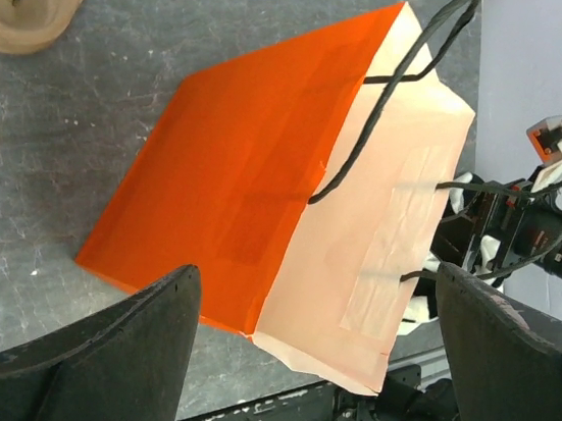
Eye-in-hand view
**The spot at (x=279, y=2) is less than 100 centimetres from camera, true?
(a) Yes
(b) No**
(a)

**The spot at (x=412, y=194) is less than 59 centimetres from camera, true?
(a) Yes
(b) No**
(a)

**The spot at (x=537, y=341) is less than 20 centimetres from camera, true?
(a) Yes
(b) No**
(a)

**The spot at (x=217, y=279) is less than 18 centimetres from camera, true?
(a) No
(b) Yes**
(a)

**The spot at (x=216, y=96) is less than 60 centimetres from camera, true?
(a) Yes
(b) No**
(a)

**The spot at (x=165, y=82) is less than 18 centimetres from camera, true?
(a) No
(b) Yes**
(a)

